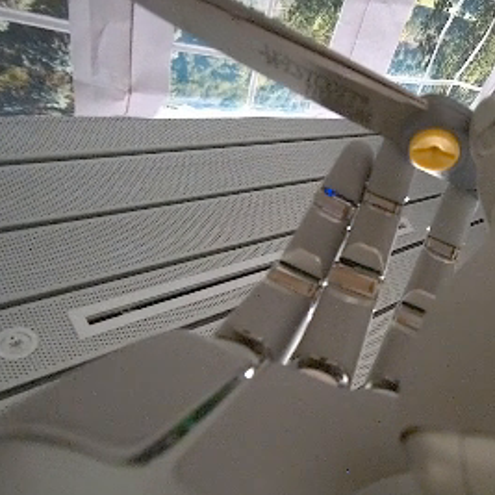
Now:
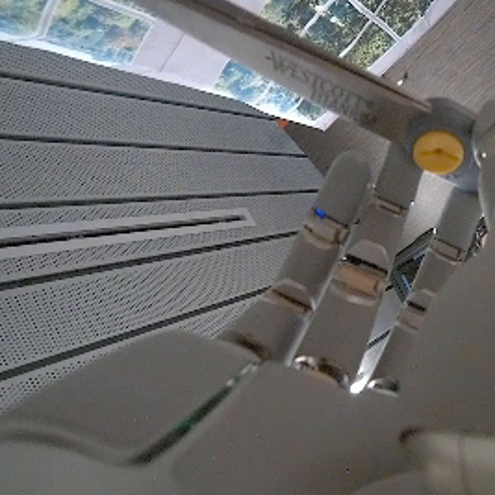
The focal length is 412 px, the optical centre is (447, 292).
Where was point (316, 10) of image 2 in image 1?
[449, 12]
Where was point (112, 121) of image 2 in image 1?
[299, 163]
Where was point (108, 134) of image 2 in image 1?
[297, 174]
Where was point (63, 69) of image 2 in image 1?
[264, 130]
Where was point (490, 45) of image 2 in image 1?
out of view
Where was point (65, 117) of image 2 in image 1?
[269, 168]
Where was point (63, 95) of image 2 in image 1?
[266, 150]
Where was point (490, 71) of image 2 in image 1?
out of view
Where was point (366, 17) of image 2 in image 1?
out of view
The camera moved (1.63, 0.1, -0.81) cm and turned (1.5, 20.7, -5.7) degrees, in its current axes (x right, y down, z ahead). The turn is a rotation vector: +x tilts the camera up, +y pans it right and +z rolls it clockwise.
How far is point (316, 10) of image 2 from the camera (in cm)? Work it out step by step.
Same point in image 1: (449, 12)
Lens distortion: small, but non-square pixels can throw off triangulation
Depth ≈ 78.2 cm
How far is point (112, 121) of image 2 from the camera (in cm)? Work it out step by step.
Same point in image 1: (299, 163)
Lens distortion: small, but non-square pixels can throw off triangulation
Depth ≈ 144.4 cm
